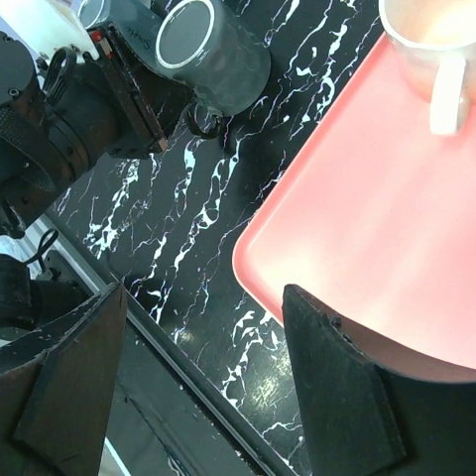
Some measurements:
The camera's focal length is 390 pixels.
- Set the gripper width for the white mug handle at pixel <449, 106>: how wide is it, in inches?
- 0.8 in
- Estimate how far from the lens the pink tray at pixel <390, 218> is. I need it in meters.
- 0.303 m
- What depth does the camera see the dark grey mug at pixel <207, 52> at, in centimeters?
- 33.8 cm
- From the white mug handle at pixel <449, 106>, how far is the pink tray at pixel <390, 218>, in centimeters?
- 10.1 cm
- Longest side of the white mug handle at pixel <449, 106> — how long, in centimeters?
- 4.5 cm
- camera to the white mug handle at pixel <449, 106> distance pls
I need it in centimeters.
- 22.1 cm
